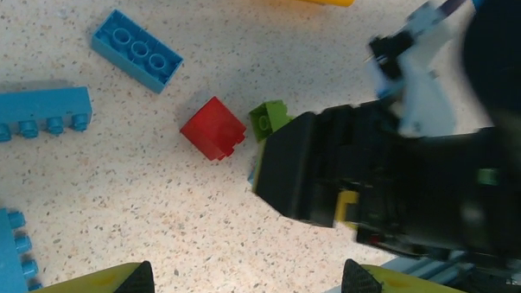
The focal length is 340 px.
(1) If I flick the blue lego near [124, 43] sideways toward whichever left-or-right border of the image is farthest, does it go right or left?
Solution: Right.
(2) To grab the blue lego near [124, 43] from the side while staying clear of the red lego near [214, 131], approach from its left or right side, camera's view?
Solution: Left.
